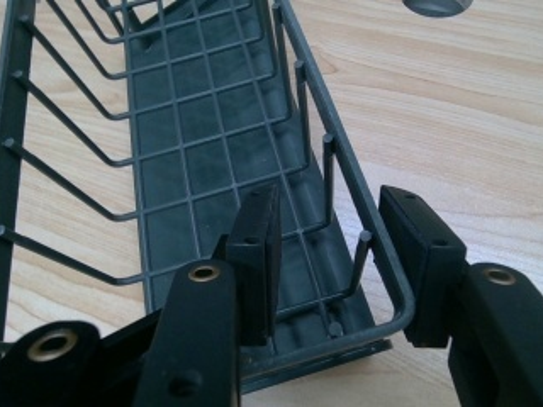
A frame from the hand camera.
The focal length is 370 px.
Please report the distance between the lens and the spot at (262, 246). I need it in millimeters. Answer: 76
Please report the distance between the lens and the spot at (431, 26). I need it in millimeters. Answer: 237
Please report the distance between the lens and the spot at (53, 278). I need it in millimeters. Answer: 199
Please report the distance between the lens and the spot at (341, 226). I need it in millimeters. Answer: 188
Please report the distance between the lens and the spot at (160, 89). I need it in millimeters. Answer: 242
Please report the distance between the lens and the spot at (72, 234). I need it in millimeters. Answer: 209
